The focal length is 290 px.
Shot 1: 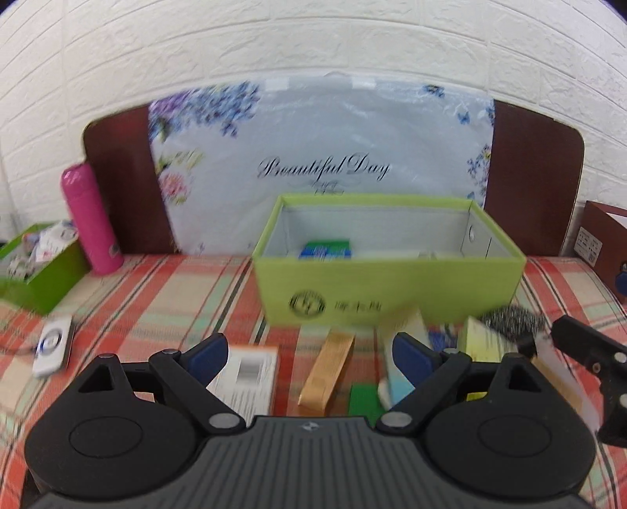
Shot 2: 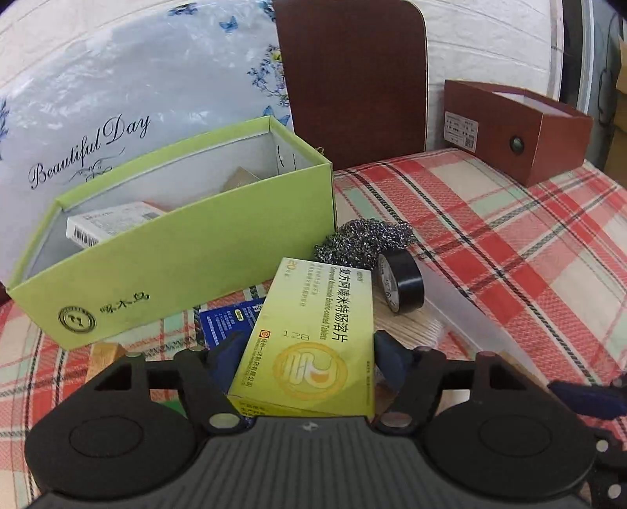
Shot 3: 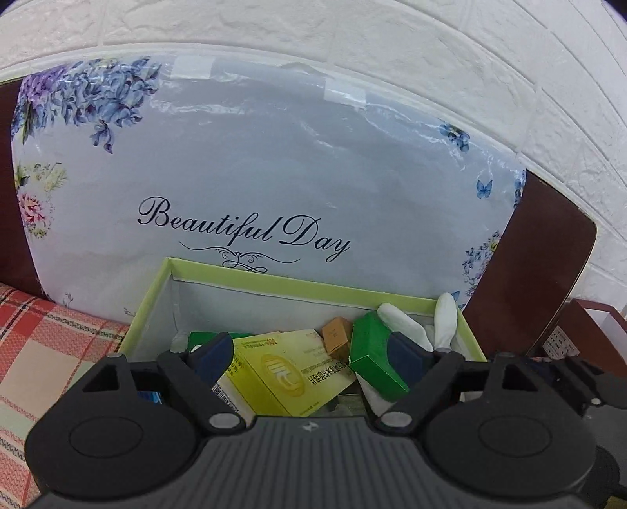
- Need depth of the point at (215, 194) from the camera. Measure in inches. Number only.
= 7.9
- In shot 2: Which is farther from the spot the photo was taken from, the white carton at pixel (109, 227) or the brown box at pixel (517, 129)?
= brown box
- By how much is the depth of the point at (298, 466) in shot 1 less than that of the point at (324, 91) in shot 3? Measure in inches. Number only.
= 4.9
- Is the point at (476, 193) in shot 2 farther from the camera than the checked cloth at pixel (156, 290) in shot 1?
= no
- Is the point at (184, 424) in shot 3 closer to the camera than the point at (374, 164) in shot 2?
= yes
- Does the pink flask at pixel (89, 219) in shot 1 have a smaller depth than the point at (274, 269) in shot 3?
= no
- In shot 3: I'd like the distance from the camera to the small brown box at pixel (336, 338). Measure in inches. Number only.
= 9.8
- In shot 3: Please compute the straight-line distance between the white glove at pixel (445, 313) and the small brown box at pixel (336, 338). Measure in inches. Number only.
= 4.3
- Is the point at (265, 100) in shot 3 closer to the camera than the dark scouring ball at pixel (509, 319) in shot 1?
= yes
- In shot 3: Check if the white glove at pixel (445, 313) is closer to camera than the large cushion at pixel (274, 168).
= no
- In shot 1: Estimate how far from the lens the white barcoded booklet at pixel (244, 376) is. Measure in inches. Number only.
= 9.3
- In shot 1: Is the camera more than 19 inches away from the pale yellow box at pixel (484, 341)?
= no
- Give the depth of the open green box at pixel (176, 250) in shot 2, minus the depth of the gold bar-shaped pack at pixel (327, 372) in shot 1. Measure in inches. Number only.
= -1.8
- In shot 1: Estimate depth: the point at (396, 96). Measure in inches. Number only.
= 12.2
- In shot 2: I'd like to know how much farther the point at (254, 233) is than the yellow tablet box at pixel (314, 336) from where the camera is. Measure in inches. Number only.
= 2.6
